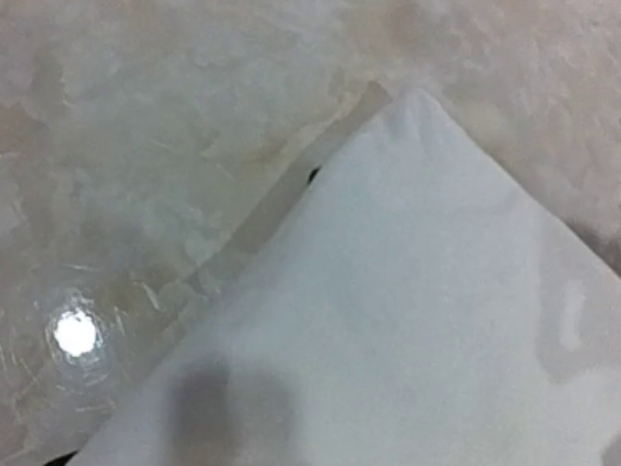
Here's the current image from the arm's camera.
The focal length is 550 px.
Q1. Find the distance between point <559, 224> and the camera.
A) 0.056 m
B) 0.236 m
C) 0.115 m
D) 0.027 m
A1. B)

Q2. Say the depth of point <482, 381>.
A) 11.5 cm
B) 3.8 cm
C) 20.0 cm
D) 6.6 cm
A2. C)

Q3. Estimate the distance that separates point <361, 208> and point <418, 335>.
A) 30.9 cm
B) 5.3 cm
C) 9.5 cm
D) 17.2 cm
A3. B)

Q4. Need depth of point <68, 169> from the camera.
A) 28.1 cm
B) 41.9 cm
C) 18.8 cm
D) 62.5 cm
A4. C)

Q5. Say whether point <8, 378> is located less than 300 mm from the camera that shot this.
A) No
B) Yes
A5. B)

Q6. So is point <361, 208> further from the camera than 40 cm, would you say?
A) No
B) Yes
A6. A)

